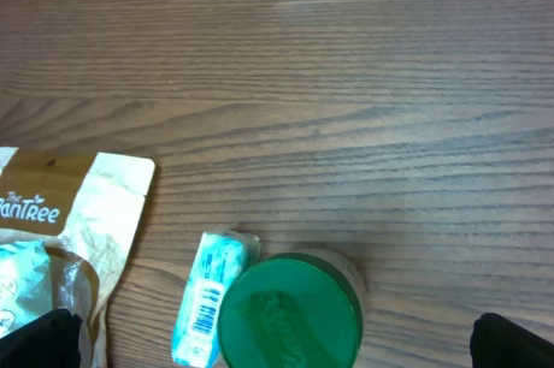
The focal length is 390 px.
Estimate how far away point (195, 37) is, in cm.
29.3
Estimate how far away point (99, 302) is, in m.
0.27
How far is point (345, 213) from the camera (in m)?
0.25
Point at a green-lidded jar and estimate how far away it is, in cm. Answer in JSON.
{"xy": [289, 327], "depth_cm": 17.3}
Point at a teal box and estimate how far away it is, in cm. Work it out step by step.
Location: (210, 298)
Endpoints: (190, 366), (234, 233)
Apparent size = √((234 − 190)² + (366 − 233)²) = 140 px
Physical size ≈ 7.6 cm
Depth = focal length × physical size / apparent size = 390 × 7.6 / 140 = 21.2 cm
